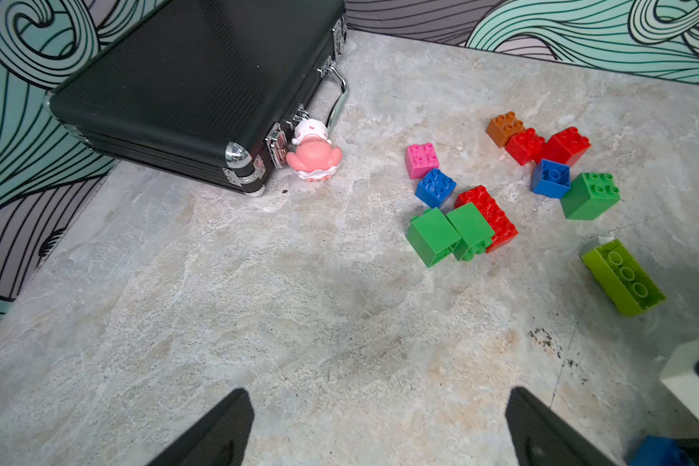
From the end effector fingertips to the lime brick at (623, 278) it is 11.1 inches.
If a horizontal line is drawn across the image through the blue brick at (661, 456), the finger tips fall above it.
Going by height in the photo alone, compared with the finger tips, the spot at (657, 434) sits lower.
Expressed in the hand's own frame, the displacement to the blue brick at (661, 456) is 8.2 inches to the right, 5.2 inches down and 1.8 inches forward.
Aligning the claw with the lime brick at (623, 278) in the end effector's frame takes 9.2 inches to the right and 2.2 inches down.
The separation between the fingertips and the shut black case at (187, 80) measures 13.4 inches.
